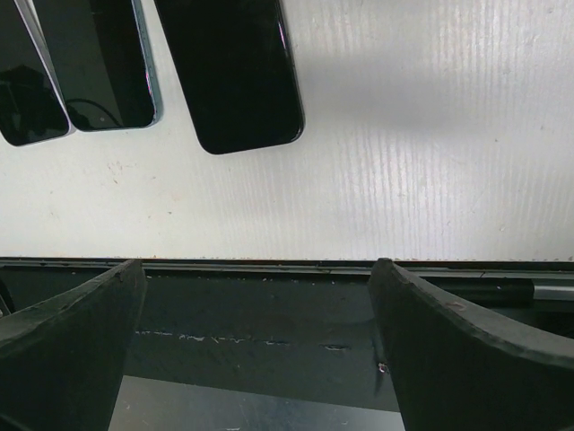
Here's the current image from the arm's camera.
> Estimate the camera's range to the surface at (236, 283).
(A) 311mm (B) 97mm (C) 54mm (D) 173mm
A
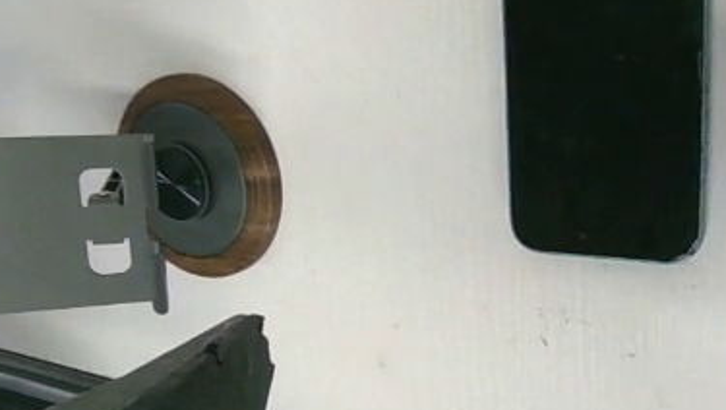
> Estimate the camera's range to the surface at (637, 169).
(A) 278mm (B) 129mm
A
